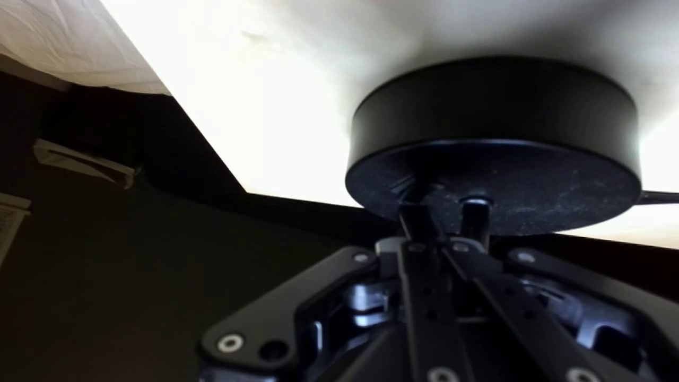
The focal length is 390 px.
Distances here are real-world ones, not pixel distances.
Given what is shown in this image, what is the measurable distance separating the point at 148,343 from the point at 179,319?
175 mm

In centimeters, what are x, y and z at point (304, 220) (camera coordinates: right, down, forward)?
(-22.2, 16.6, 227.2)

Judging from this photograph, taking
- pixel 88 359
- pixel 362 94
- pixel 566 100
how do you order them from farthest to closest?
1. pixel 88 359
2. pixel 362 94
3. pixel 566 100

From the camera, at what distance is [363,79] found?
149 millimetres

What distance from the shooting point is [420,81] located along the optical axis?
0.446ft

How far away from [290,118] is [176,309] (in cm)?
212.3

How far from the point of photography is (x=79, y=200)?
6.565 ft

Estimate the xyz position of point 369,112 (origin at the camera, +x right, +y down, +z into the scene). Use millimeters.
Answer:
(11, -32, 153)

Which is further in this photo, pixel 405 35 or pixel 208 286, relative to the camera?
pixel 208 286

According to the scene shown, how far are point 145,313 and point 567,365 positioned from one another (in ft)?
7.39

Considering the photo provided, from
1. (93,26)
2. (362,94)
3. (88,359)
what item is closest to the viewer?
(362,94)

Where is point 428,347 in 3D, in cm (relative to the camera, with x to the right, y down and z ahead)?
(1.6, 2.9, 7.4)

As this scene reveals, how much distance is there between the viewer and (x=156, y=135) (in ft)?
5.68

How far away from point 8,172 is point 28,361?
2.942 feet

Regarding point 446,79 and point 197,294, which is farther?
point 197,294

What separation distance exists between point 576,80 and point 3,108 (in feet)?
8.41

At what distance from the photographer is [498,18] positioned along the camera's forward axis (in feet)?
0.36

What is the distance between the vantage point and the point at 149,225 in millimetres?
2100

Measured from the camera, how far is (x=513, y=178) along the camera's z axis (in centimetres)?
14.3

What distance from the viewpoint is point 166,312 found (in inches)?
79.11

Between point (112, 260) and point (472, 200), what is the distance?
2239 mm

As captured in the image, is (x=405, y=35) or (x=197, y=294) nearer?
(x=405, y=35)

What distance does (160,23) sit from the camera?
5.32 inches
